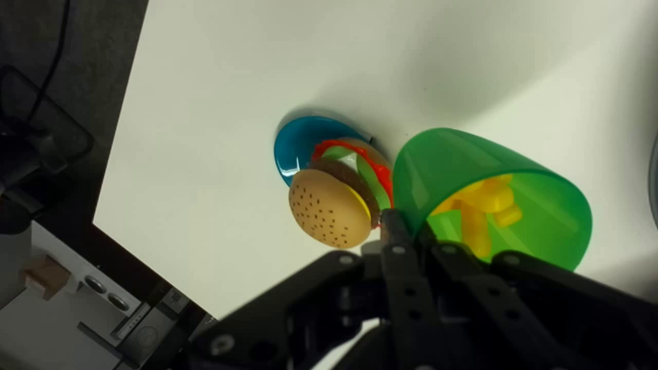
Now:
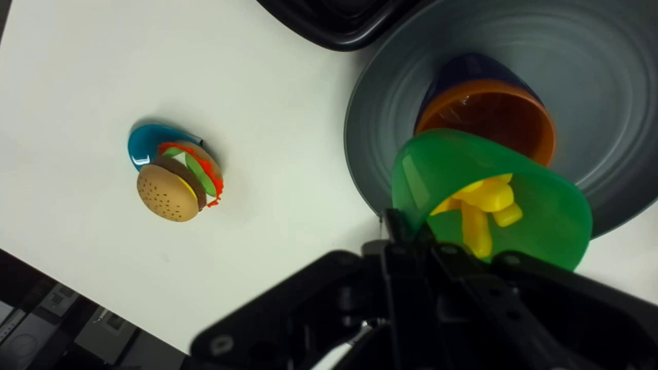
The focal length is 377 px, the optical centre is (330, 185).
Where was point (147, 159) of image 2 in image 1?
[296, 164]
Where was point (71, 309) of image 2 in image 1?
[186, 308]
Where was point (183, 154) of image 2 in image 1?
[353, 155]
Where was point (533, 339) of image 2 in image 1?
on the gripper
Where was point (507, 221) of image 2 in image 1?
moved
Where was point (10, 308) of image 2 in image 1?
[138, 302]
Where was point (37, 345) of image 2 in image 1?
[158, 338]
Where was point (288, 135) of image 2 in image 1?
[510, 128]
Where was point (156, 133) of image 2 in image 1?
[312, 128]
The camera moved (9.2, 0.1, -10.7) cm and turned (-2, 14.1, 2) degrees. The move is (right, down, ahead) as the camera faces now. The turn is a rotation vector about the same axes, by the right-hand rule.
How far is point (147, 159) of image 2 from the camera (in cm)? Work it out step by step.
In image 1: (296, 164)
Lens distortion: small
With the camera's turn undone = (296, 164) rotated by (2, -14.1, -2) degrees = (197, 152)
Parallax in x = 197 - 147 = 50 px
Pixels from centre = 197 - 330 = -133 px
Depth = (focal length * move right - pixels from centre * move ahead) / parallax = (377 * 9.2 - (-133) * (-10.7)) / 50 = (3468.4 - 1423.1) / 50 = 2045.3 / 50 = 40.9 cm
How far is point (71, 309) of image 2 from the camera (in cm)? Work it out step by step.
In image 1: (186, 308)
Lens distortion: small
With the camera's turn undone = (186, 308) rotated by (2, -14.1, -2) degrees = (74, 317)
Parallax in y = 317 - 309 = 8 px, too small to triangulate
Estimated depth ~ 204.9 cm
